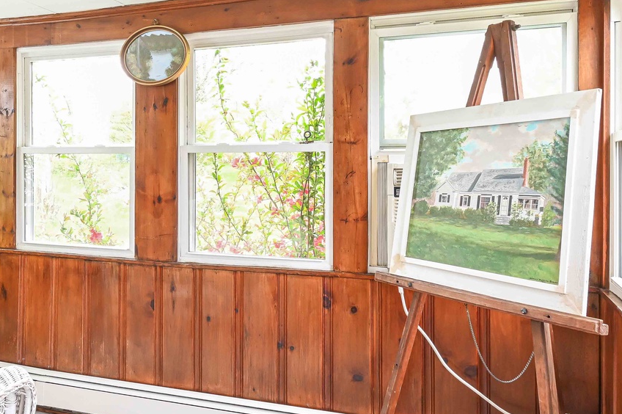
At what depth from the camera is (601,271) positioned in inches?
108

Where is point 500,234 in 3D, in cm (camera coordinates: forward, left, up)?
(225, -66, -9)

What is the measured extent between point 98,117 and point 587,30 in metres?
2.59

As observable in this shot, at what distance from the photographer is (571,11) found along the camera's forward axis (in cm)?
277

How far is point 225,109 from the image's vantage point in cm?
328

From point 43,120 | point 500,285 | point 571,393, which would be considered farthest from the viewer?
point 43,120

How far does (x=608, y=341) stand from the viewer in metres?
2.67

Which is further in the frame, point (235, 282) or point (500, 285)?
point (235, 282)

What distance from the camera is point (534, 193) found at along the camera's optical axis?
219 centimetres

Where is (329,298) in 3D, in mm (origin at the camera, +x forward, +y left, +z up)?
(3093, -82, -452)

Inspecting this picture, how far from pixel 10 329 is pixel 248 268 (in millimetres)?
1648

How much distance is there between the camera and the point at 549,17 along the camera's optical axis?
9.18 feet

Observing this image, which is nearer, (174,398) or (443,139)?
(443,139)

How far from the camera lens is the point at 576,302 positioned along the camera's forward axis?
2.00 metres

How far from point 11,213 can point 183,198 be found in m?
1.21

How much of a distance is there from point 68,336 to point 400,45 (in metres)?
2.50

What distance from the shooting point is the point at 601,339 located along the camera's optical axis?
2801mm

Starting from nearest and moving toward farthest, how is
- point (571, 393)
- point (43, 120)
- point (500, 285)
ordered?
1. point (500, 285)
2. point (571, 393)
3. point (43, 120)

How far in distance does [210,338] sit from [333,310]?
27.7 inches

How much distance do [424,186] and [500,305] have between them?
60cm

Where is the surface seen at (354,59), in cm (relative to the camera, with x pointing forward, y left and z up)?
(300, -21, 73)

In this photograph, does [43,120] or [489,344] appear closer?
[489,344]

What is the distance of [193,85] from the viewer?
330cm
